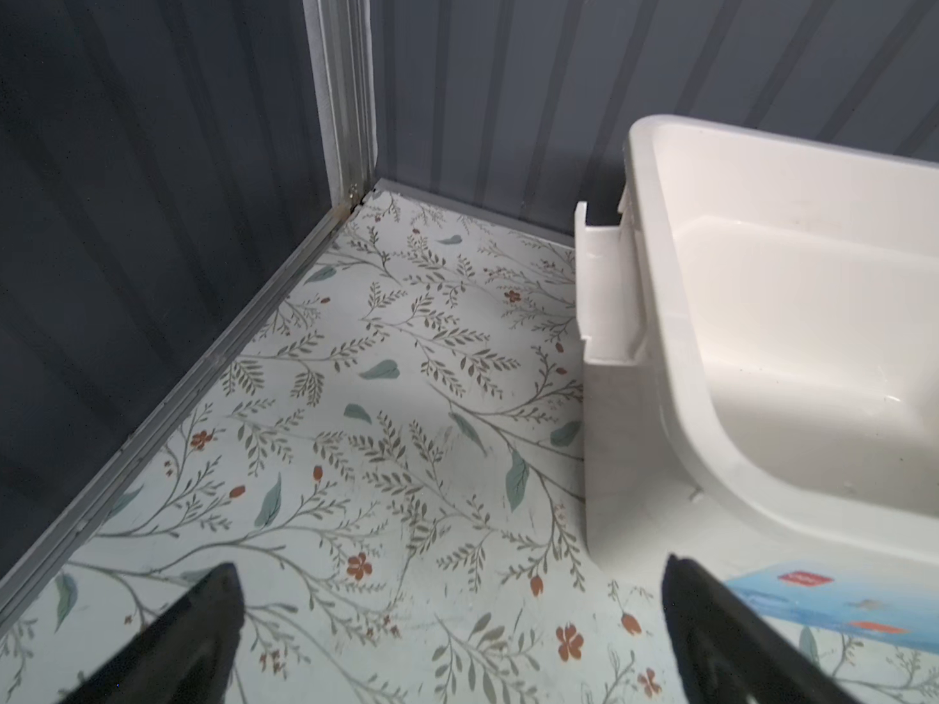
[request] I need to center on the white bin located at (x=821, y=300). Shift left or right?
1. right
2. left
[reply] 1.
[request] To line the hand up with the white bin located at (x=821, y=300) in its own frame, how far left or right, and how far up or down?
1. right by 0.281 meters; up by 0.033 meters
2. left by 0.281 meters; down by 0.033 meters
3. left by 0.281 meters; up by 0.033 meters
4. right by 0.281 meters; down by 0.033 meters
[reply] 4.
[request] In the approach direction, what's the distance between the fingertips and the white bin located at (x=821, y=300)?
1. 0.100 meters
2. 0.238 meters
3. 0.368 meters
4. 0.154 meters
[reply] 2.
